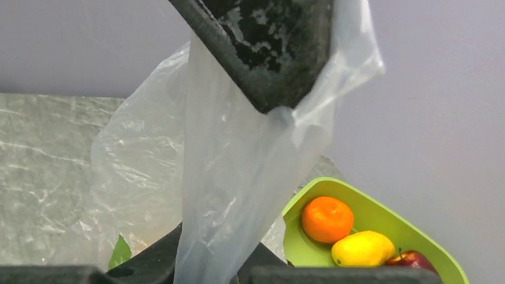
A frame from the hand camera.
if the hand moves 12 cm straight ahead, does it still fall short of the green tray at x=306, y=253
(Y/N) Y
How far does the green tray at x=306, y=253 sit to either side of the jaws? Right by 130 mm
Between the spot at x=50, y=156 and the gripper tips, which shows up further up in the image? The spot at x=50, y=156
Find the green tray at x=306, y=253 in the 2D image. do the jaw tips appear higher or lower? Higher
